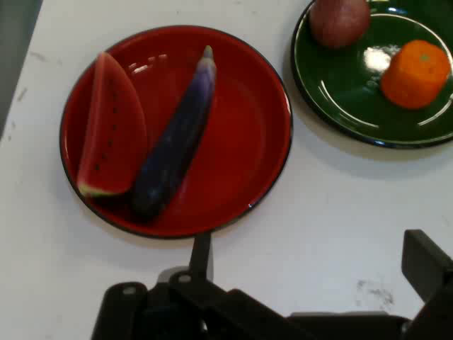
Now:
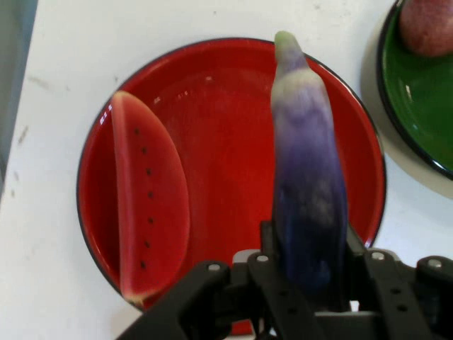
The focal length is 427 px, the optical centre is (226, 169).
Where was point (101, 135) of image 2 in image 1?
[82, 91]
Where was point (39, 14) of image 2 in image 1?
[43, 9]
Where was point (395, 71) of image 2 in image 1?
[305, 56]
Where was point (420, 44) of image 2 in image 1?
[321, 36]
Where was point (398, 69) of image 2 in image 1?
[309, 56]
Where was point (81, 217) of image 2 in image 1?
[61, 148]
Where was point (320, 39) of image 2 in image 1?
[255, 35]
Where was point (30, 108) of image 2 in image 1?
[29, 75]
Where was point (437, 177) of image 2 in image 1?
[334, 134]
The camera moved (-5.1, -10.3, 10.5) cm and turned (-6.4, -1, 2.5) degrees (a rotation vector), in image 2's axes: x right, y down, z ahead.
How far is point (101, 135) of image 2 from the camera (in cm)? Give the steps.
Same point in image 1: (82, 91)
Lens distortion: small
Without the rotation = (82, 91) rotated by (6.4, 1, -2.5) degrees = (82, 48)
Disparity in y = 48 - 135 = -87 px
Pixels from centre = 48 - 169 = -121 px
Depth = (focal length × move down - pixels from centre × move ahead) / disparity = (427 × (-10.3) - (-121) × 10.5) / (-87) = (-4398.1 - (-1270.5)) / (-87) = -3127.6 / (-87) = 35.9 cm
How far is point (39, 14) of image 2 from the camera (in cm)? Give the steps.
Same point in image 1: (43, 9)
Lens distortion: small
Without the rotation = (43, 9) rotated by (6.4, 1, -2.5) degrees = (35, -38)
Disparity in y = -38 - 14 = -52 px
Pixels from centre = -38 - 169 = -207 px
Depth = (focal length × move down - pixels from centre × move ahead) / disparity = (427 × (-10.3) - (-207) × 10.5) / (-52) = (-4398.1 - (-2173.5)) / (-52) = -2224.6 / (-52) = 42.8 cm
